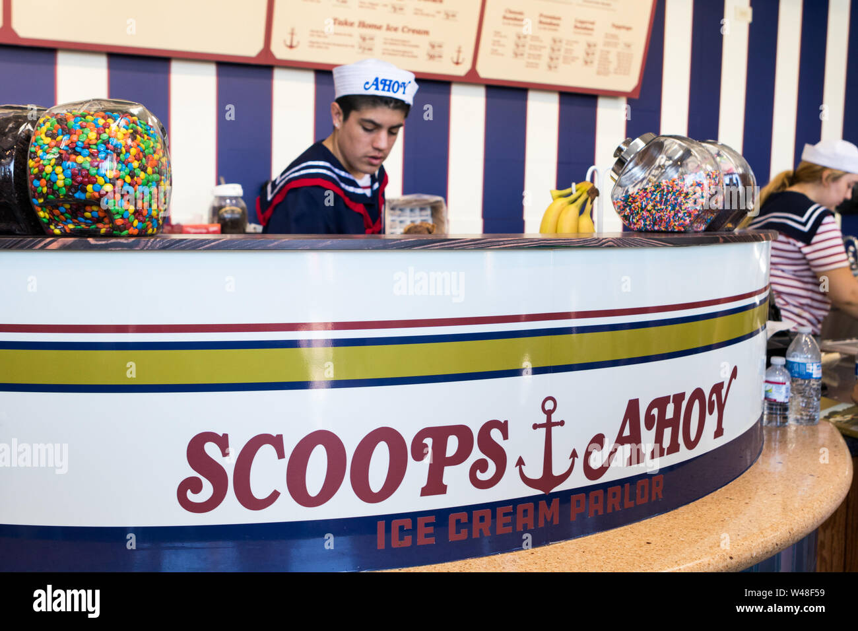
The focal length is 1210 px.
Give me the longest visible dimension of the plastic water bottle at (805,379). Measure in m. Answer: roughly 0.24m
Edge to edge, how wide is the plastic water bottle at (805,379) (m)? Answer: roughly 0.07m
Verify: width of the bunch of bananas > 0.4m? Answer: no
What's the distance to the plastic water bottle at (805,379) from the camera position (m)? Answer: roughly 2.94m
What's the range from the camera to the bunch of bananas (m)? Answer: roughly 2.75m
